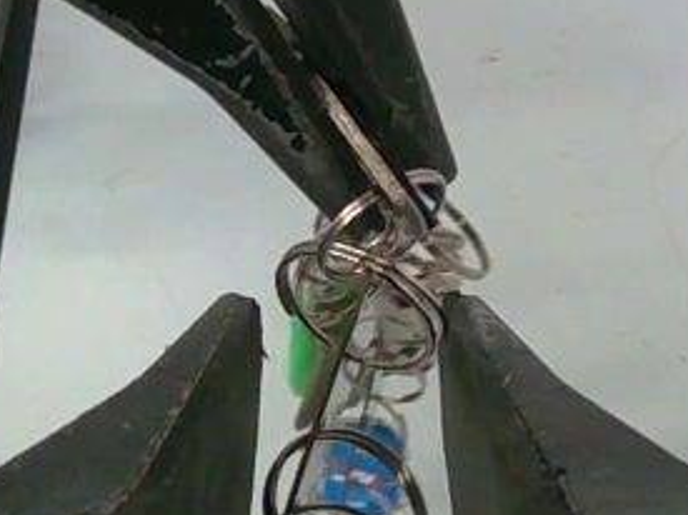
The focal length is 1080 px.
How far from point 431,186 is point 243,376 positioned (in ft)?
0.100

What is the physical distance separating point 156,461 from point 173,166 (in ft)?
1.432

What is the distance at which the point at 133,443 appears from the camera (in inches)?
3.59

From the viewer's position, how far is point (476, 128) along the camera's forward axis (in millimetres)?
531

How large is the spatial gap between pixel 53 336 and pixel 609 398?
0.234 m

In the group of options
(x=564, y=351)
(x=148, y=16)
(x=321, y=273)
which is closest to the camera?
(x=148, y=16)

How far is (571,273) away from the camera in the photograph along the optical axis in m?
0.480

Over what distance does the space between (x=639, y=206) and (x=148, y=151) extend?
0.235m

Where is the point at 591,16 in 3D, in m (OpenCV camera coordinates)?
(0.135, -0.132, 0.579)

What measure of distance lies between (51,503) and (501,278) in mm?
412

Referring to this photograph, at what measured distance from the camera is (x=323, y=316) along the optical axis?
0.139m

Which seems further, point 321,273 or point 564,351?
point 564,351

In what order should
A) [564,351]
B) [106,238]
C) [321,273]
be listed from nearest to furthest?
[321,273], [564,351], [106,238]

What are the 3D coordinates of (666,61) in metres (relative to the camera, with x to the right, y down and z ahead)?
(0.170, -0.104, 0.559)

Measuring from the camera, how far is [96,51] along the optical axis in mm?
560

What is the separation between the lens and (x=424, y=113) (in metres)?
0.117

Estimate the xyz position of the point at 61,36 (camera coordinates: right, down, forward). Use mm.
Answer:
(-150, -118, 567)

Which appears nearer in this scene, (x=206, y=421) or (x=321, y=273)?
(x=206, y=421)

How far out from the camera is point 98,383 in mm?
447

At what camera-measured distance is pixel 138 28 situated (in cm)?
9.0

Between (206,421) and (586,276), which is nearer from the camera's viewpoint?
(206,421)

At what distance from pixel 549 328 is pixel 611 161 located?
10.3 centimetres

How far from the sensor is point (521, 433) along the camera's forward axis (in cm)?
9.4
